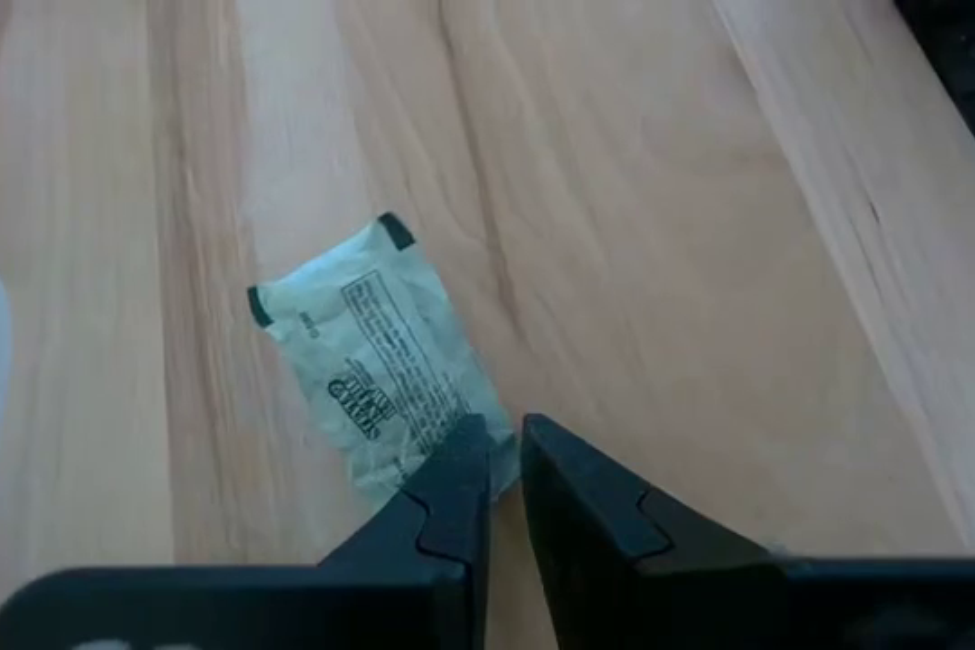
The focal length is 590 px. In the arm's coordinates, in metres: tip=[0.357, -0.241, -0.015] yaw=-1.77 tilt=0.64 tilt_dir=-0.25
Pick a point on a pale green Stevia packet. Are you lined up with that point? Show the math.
Pale green Stevia packet: at (374, 354)
Spot straight below the gripper: (499, 433)
Offset right in the image ≈ -0.023 m
Offset up in the image ≈ 0.012 m
Image right, in the arm's axes = (cos(yaw), sin(yaw)) = (cos(-1.77), sin(-1.77)) = (-0.198, -0.980)
Image up, in the arm's axes = (-sin(yaw), cos(yaw)) = (0.980, -0.198)
Move = offset right × image right + offset up × image up = -0.023 × (-0.198, -0.980) + 0.012 × (0.980, -0.198) = (0.016, 0.020) m
Goal = tip + move = (0.357, -0.241) + (0.016, 0.020) = (0.373, -0.221) m
Distance to move = √(0.016² + 0.020²) = 0.026 m
Lined up (within 0.02 m)? 0.026 ≥ 0.02, so no
